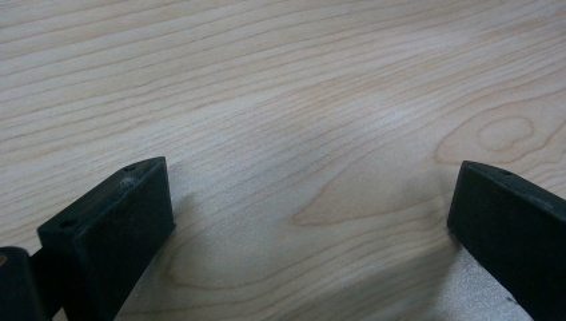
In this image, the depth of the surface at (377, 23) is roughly 137 mm.
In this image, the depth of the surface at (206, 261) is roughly 91 mm.
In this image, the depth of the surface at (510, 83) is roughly 122 mm.
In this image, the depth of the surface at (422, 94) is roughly 119 mm.
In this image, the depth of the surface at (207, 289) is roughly 88 mm.
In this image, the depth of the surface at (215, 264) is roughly 91 mm.
